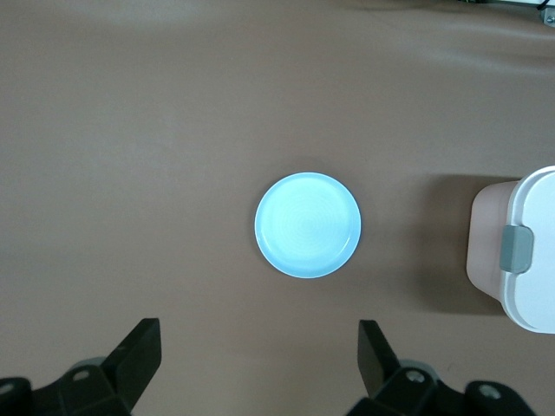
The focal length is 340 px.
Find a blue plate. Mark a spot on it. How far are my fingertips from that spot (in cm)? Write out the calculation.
Where the fingertips would meet: pixel (259, 338), depth ≈ 16.4 cm
Blue plate: pixel (307, 220), depth ≈ 60.1 cm
Ahead = object depth - fingertip depth = 60.1 - 16.4 = 43.7 cm
Right of the fingertips ≈ 5.9 cm
Down from the fingertips ≈ -4.7 cm
Straight-line distance = sqrt(ahead^2 + right^2 + down^2) = sqrt(43.7^2 + 5.9^2 + (-4.7)^2) = 44.3 cm
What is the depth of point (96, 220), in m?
0.59
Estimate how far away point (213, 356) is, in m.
0.61
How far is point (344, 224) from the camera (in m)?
0.60
